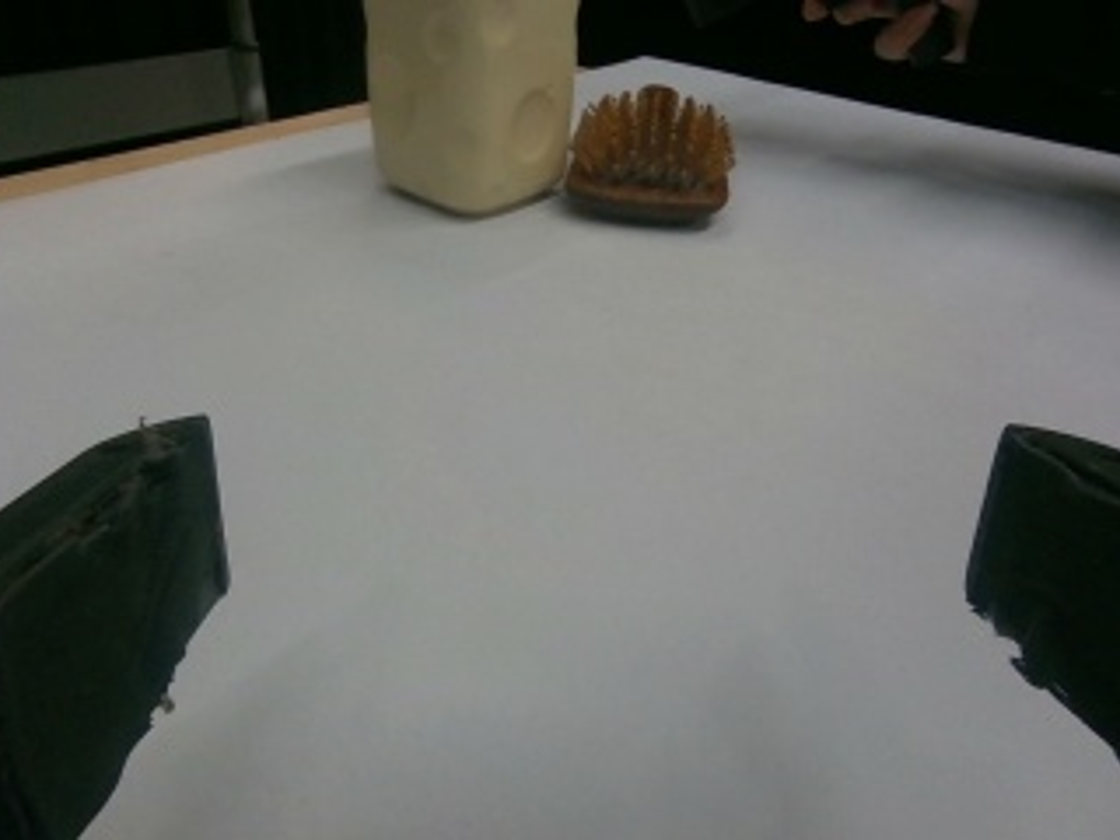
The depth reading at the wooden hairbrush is 38.8 centimeters.
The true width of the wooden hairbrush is 7.8 centimeters.
